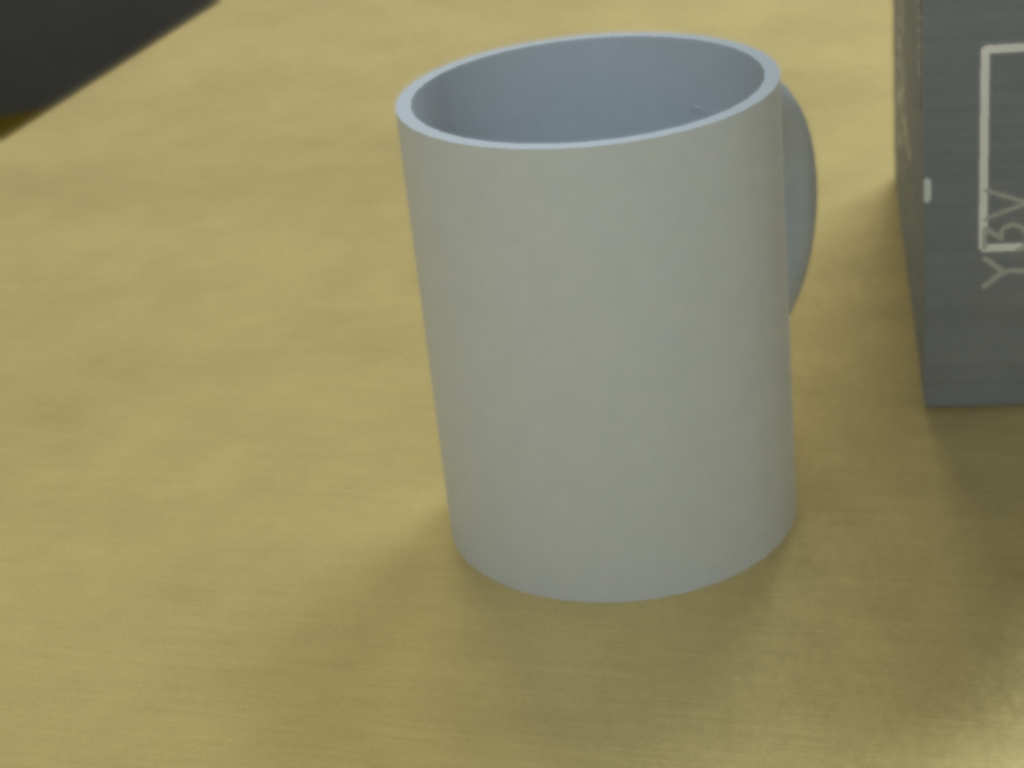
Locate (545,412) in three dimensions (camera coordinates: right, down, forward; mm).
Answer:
(7, 6, 356)

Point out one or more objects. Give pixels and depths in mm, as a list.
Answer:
- mug (611,306): 344 mm

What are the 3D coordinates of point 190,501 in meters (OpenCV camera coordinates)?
(-0.075, 0.028, 0.430)

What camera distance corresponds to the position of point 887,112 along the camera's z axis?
635 millimetres

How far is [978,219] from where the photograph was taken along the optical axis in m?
0.41

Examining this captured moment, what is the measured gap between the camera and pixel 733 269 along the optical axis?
35.0 cm

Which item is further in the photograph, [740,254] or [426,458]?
[426,458]

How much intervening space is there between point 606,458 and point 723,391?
0.03m

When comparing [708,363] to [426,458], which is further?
[426,458]

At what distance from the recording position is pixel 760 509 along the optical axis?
37.6 cm

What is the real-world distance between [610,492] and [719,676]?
42mm

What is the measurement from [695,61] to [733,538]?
101 mm

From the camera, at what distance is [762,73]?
1.197ft

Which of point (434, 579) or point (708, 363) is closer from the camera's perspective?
point (708, 363)

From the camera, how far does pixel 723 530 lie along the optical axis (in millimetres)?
371

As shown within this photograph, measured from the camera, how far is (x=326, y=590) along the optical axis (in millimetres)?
388

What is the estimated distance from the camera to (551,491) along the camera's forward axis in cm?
36.4

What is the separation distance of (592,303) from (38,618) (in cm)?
14.0
